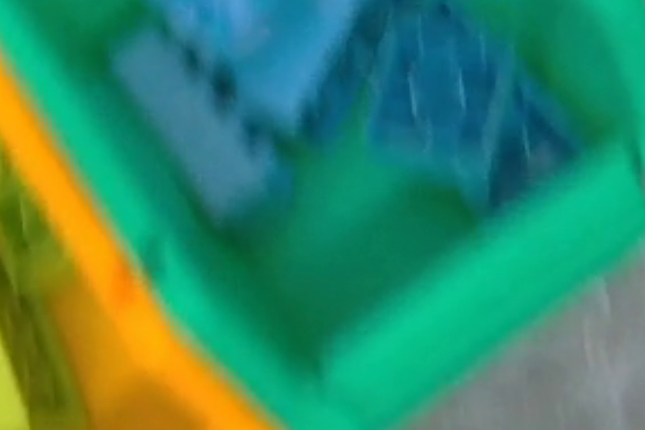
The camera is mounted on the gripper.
<question>Width of the blue brick at <234, 166> please. (Unit: inches) Answer in a sentence.</question>
<answer>I'd put it at 0.9 inches.</answer>
<question>Sanity check: how long is the blue brick at <234, 166> really in inches? Tell me briefly.</question>
<answer>Roughly 2.5 inches.</answer>
<question>i need the depth for the green plastic bin at <349, 306>
(Unit: inches) Answer in a sentence.</question>
<answer>It's 10.3 inches away.</answer>
